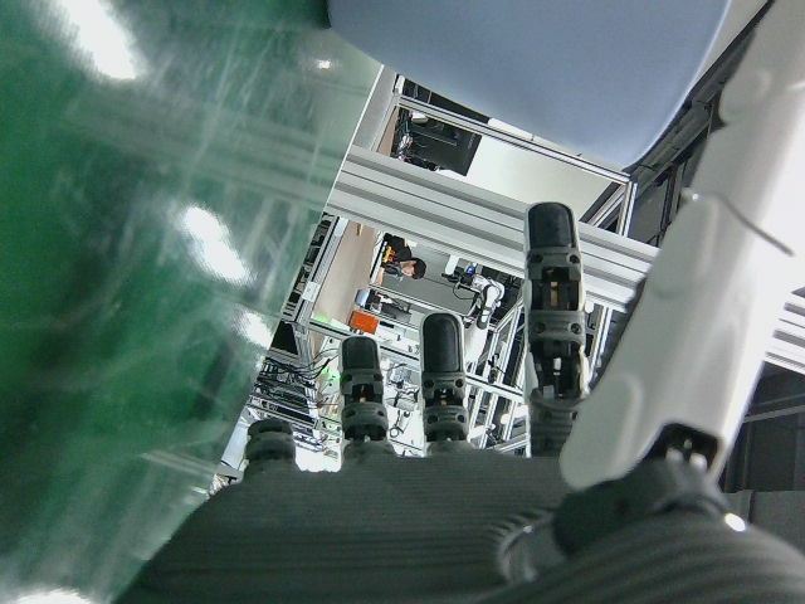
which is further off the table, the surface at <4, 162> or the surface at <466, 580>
The surface at <466, 580>.
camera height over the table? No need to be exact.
Approximately 2 inches.
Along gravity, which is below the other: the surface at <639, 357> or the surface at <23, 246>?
The surface at <23, 246>.
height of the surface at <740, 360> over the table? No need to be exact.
Approximately 4 inches.
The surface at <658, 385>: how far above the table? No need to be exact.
Approximately 3 inches.
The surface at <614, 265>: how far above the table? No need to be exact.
Approximately 9 inches.
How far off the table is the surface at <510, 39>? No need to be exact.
Approximately 2 inches.
